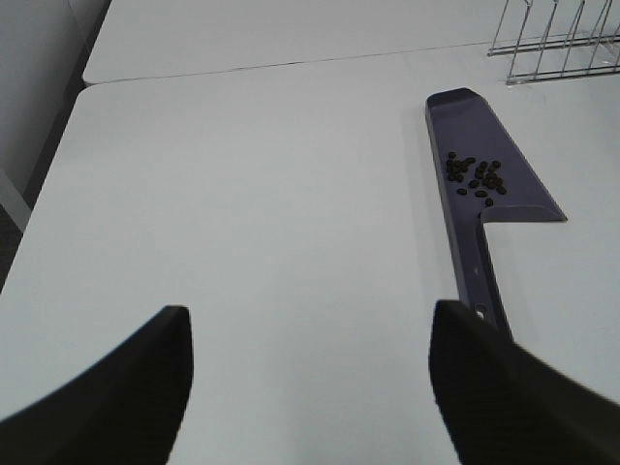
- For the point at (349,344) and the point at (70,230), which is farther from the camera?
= point at (70,230)
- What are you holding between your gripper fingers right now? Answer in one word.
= Nothing
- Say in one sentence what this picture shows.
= A white tabletop with a dark dustpan-like scoop holding a few small dark pieces, part of a wire rack at the far right, and two dark gripper fingers at the bottom edge.
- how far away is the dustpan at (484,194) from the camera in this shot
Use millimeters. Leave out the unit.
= 481
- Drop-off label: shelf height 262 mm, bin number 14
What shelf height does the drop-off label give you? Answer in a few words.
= 262 mm
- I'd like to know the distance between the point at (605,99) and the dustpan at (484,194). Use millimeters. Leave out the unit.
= 232
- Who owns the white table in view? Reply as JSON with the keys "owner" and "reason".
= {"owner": null, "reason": "The photo can't show who owns the table."}
